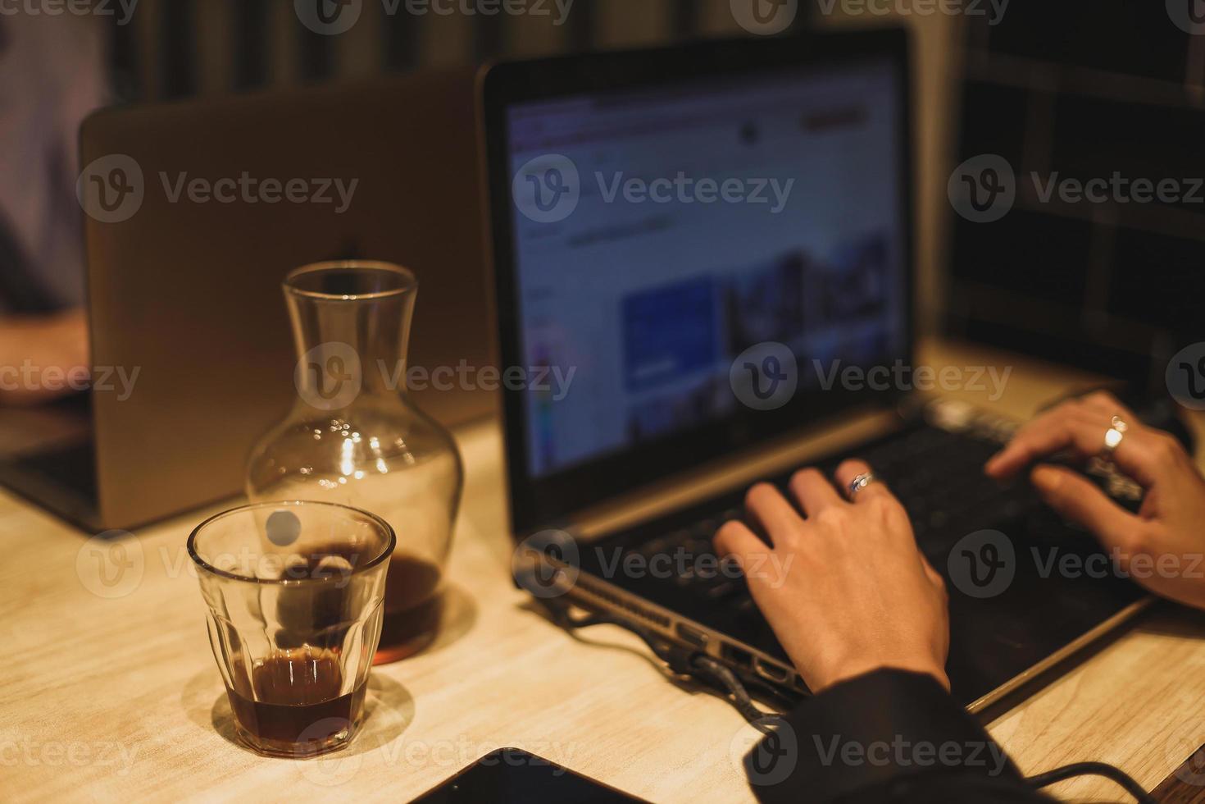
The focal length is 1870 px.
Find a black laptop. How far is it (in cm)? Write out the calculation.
Pixel: (746, 344)
Edges: (553, 59), (982, 705)
Size in the image = sqrt((982 - 553)^2 + (705 - 59)^2) = 775 px
Real size ≈ 34.3 cm
Depth = focal length * real size / size in the image = 1870 * 34.3 / 775 = 82.8 cm
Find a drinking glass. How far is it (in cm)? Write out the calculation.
Pixel: (294, 618)
Edges: (289, 503), (299, 756)
Size in the image = sqrt((299 - 289)^2 + (756 - 503)^2) = 253 px
Real size ≈ 9.0 cm
Depth = focal length * real size / size in the image = 1870 * 9.0 / 253 = 66.5 cm
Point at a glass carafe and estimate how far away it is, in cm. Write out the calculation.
Pixel: (366, 436)
Edges: (323, 265), (417, 649)
Size in the image = sqrt((417 - 323)^2 + (649 - 265)^2) = 395 px
Real size ≈ 15.5 cm
Depth = focal length * real size / size in the image = 1870 * 15.5 / 395 = 73.4 cm
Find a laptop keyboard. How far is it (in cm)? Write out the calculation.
Pixel: (907, 474)
Edges: (640, 554), (1027, 485)
Size in the image = sqrt((1027 - 640)^2 + (554 - 485)^2) = 393 px
Real size ≈ 17.7 cm
Depth = focal length * real size / size in the image = 1870 * 17.7 / 393 = 84.2 cm
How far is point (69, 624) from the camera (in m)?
0.736
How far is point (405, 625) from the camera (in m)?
0.728
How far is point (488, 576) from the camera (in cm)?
79.1
